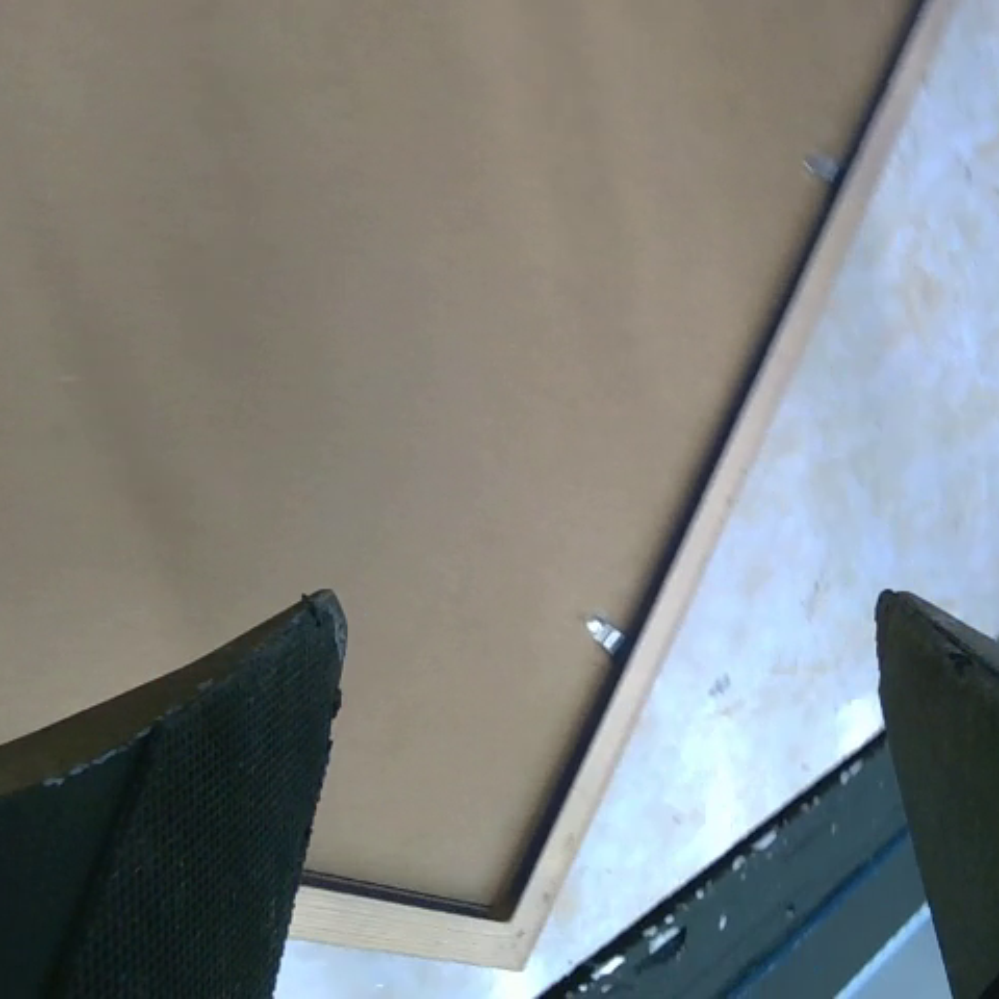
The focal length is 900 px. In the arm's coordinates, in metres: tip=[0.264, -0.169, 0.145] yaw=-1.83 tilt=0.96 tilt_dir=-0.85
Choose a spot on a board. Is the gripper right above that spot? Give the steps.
Board: pixel (250, 300)
Where the gripper would land: (324, 526)
Gap right in the image ≈ -0.019 m
Gap up in the image ≈ 0.059 m
Image right, in the arm's axes = (cos(yaw), sin(yaw)) = (cos(-1.83), sin(-1.83)) = (-0.256, -0.967)
Image up, in the arm's axes = (-sin(yaw), cos(yaw)) = (0.967, -0.256)
Move = gap right × image right + gap up × image up = -0.019 × (-0.256, -0.967) + 0.059 × (0.967, -0.256) = (0.062, 0.003) m
Goal = tip + move = (0.264, -0.169) + (0.062, 0.003) = (0.326, -0.166) m
Distance to move = √(0.062² + 0.003²) = 0.062 m
Lined up (within 0.02 m)? 0.062 ≥ 0.02, so no
